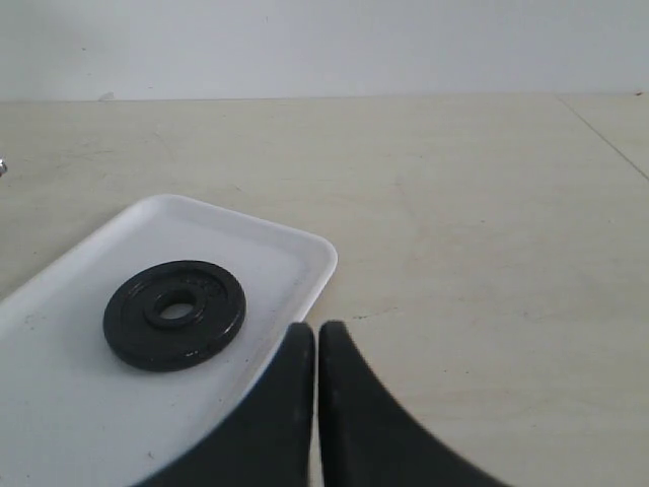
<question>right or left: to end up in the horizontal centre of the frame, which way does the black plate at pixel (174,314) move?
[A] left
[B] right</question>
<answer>B</answer>
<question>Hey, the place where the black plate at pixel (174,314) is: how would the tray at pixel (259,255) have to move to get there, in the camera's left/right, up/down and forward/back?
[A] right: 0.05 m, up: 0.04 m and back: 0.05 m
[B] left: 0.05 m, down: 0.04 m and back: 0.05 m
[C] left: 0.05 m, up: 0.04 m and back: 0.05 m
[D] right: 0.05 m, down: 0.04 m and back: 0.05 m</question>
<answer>B</answer>
